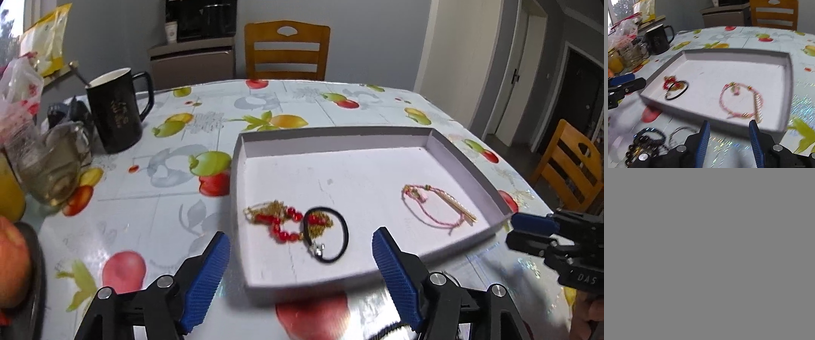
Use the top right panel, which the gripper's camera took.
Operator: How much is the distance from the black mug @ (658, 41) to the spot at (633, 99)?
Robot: about 28 cm
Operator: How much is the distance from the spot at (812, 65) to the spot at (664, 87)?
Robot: about 36 cm
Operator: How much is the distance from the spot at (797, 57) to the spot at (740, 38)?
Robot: about 22 cm
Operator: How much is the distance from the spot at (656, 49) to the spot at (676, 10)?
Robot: about 98 cm
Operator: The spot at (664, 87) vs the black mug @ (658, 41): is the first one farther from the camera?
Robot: no
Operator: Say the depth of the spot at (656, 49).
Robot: about 51 cm
